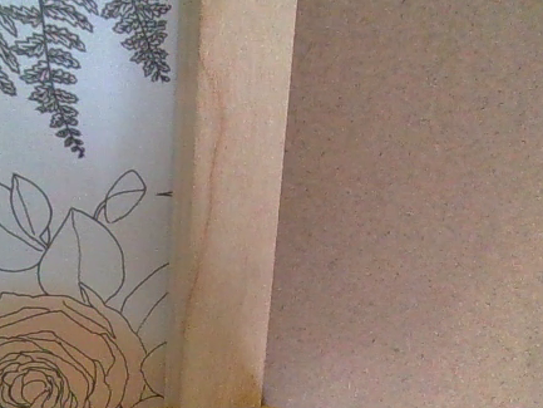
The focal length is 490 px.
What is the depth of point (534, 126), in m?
0.102
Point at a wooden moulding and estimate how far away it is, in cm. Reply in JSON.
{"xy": [238, 3], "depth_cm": 7.8}
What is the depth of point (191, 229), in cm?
8.3
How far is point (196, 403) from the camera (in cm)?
8.8
